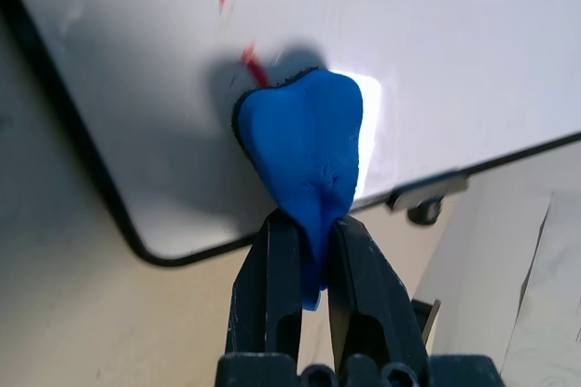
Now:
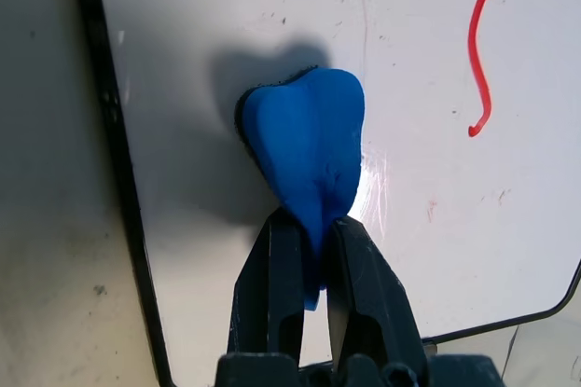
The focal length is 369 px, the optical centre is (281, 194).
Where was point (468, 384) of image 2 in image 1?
on the gripper
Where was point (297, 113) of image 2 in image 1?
moved
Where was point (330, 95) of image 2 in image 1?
moved
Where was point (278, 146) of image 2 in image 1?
moved
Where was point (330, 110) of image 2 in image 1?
moved
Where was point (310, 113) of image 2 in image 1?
moved
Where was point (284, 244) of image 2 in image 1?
on the gripper
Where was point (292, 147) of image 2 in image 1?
moved
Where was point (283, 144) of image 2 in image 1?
moved
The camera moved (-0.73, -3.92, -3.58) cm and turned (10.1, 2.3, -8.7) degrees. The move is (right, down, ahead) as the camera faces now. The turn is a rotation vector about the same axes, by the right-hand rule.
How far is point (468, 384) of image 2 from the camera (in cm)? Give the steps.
Same point in image 1: it moves with the camera, so can't triangulate
Estimated depth ≈ 6.1 cm
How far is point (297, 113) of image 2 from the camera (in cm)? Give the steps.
Same point in image 1: it moved, so can't triangulate
Estimated depth ≈ 10.2 cm
